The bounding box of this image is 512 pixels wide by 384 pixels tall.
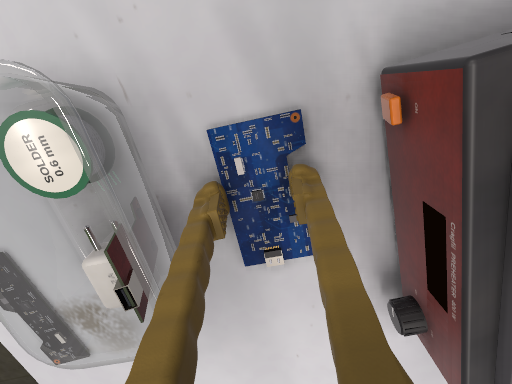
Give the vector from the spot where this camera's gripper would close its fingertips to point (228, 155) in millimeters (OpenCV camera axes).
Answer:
(-19, -23, -7)

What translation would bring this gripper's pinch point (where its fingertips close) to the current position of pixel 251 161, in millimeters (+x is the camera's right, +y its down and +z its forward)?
(-4, -19, -6)

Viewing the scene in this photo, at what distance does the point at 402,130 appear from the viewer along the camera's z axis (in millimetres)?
136

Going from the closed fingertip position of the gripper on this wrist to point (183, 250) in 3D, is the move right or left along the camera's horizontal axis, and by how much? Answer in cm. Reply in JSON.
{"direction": "left", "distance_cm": 3.2}

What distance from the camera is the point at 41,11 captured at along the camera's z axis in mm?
140

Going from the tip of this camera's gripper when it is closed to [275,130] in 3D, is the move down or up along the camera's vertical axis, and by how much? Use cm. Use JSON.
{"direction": "up", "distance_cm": 3.7}

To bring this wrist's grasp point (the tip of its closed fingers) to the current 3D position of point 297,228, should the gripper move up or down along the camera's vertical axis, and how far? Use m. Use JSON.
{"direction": "down", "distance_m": 0.026}

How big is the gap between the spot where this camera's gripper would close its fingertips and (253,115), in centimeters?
4.8

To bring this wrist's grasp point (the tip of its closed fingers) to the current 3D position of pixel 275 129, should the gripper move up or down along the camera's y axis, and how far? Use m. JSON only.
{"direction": "up", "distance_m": 0.038}

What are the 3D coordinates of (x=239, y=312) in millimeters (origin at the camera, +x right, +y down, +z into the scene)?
(-14, 101, 220)

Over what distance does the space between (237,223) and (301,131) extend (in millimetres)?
76

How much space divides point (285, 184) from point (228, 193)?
0.038 m

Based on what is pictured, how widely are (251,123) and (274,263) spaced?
101 mm

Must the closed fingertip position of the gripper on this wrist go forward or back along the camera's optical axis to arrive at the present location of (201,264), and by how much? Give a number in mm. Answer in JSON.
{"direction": "back", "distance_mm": 69}

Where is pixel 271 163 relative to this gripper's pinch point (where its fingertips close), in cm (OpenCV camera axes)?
(0.8, -1.8, -0.6)

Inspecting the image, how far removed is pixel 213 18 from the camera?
5.56 inches

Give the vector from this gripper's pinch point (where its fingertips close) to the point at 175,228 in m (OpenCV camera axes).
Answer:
(-0.060, 0.026, 0.017)

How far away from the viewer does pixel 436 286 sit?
0.144 meters

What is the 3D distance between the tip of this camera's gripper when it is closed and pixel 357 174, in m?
0.066

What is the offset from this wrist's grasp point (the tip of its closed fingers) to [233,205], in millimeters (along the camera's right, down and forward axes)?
(-17, 9, 5)
